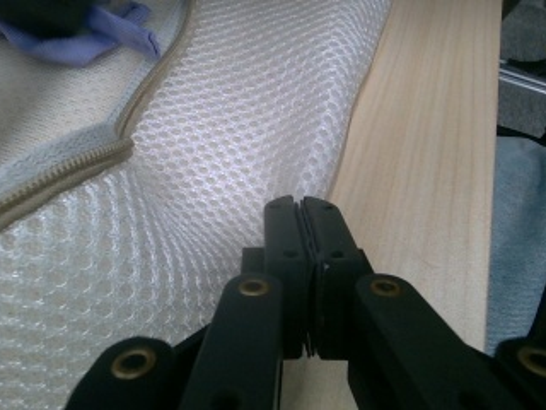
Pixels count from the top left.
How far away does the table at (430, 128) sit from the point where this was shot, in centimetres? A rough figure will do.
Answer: 14 cm
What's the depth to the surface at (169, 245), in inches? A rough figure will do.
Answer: 4 in
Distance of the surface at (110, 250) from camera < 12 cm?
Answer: yes
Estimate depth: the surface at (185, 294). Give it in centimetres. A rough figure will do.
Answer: 9 cm
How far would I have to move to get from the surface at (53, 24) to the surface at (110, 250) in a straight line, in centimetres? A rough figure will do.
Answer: 10 cm
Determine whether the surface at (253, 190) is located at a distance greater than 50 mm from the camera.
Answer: yes
